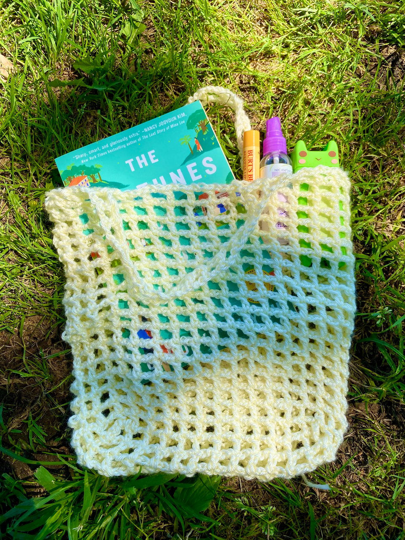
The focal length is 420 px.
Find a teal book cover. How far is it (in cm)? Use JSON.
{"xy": [150, 154], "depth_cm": 37.9}
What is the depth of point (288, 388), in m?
0.35
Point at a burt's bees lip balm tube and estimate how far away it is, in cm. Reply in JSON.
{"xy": [252, 155], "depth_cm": 37.4}
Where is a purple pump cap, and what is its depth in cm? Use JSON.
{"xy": [273, 137], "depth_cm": 37.3}
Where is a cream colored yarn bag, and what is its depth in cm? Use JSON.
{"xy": [208, 322], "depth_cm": 34.2}
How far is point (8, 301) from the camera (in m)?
0.40
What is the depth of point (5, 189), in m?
0.41
